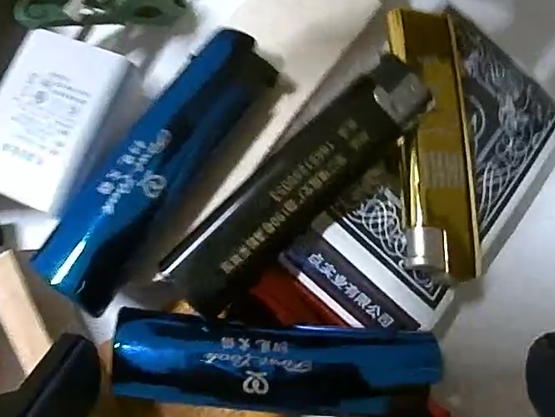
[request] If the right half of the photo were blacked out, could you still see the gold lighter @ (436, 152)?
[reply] No
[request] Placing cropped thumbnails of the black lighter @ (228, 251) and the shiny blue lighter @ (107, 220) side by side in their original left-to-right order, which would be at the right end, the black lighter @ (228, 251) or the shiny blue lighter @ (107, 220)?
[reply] The black lighter
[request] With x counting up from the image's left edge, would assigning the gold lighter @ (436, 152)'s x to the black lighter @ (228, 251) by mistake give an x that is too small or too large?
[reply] Too large
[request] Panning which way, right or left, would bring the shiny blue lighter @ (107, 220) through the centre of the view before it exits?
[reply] Left
